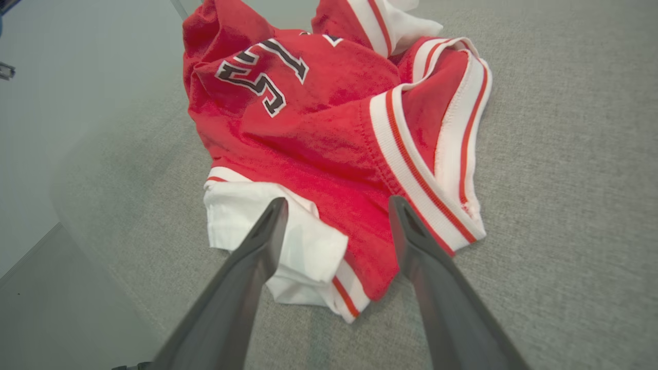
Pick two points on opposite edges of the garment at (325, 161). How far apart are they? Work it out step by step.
Physical size: about 18.5 cm
Endpoints: (213, 161), (474, 161)
Size in pixels = 474 - 213 = 261 px
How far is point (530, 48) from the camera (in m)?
0.22
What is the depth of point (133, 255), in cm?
20.9
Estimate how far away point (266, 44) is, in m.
0.17
